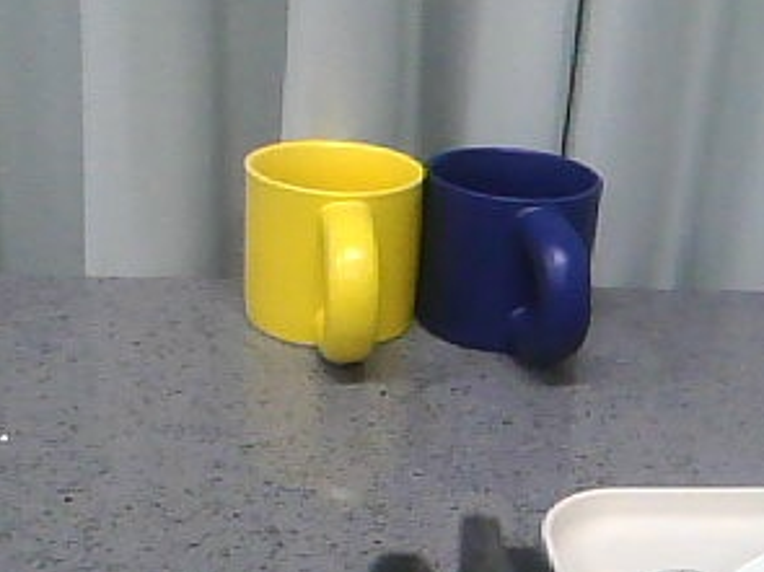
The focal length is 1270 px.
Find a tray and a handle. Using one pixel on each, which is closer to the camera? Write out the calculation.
Tray: at (638, 557), depth: about 46.9 cm
Handle: at (350, 234), depth: about 57.3 cm
Depths: 46.9 < 57.3
Closer: tray
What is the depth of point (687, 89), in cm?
68.1
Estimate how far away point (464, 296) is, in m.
0.62
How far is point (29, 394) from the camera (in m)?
0.56
